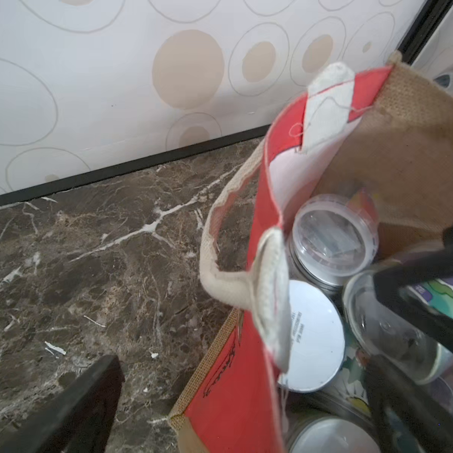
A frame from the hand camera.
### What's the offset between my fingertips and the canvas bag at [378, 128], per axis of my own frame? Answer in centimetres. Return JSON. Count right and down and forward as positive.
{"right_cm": 10, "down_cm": -6, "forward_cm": 13}

